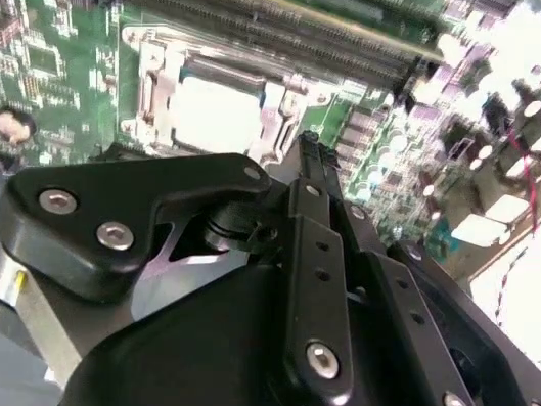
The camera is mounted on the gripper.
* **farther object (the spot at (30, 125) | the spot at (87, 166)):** the spot at (30, 125)
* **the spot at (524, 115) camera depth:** 19 centimetres
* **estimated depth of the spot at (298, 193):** 11 centimetres
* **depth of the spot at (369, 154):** 22 centimetres
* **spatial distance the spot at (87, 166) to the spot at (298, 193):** 5 centimetres
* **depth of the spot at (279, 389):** 6 centimetres
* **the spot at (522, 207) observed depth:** 20 centimetres
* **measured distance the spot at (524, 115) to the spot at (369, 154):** 8 centimetres
